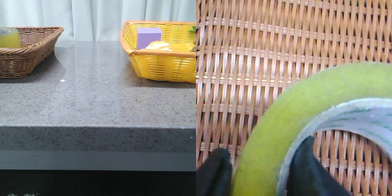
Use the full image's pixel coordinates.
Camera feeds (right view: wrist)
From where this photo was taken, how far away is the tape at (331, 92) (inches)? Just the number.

5.1

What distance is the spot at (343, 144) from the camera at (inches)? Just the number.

7.3

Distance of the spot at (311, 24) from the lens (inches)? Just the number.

8.6

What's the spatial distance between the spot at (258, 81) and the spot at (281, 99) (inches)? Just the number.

2.9

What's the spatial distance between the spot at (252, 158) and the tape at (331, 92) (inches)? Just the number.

1.6

